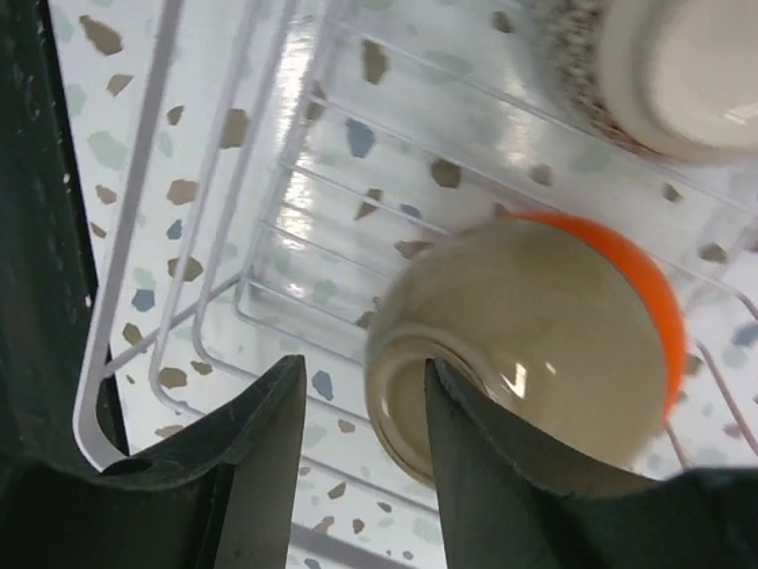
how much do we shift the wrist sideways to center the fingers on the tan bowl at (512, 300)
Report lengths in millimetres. From here, 47 mm right.
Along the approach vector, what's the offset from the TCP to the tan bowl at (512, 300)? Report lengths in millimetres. 26 mm ahead.
